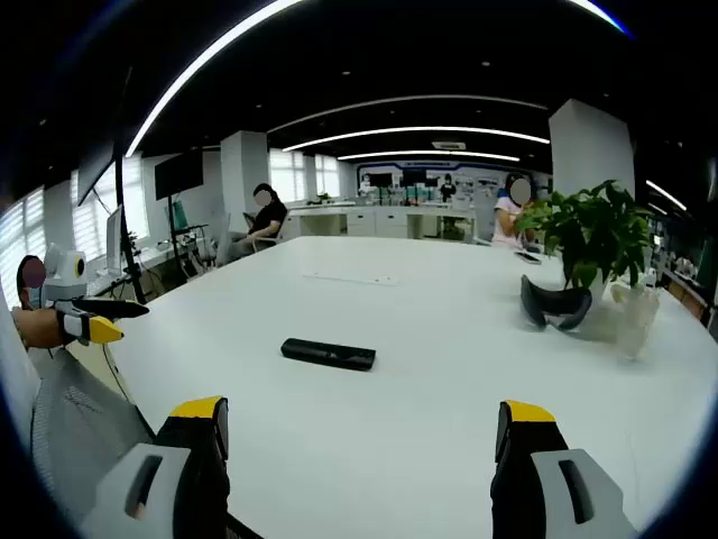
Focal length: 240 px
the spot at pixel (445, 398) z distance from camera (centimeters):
26.3
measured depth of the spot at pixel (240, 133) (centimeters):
251.8
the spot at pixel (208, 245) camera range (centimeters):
194.1
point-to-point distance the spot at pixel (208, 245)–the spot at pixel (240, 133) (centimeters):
186.6
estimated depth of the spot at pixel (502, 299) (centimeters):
50.1
